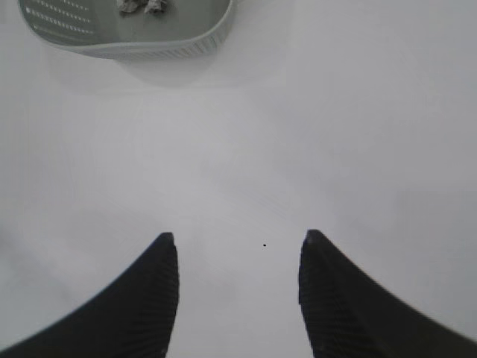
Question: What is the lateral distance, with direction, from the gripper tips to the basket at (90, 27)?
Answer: That's 12.2 cm left.

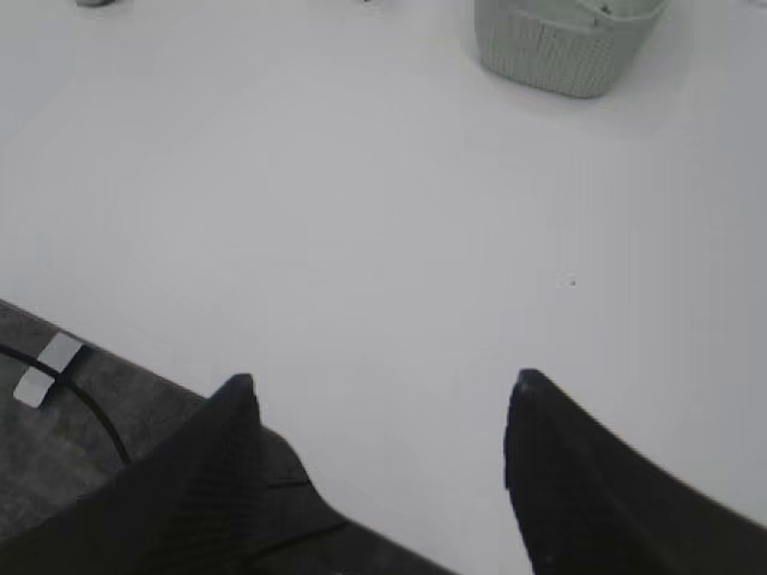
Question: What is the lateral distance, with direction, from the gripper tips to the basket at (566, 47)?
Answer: That's 15.3 cm right.

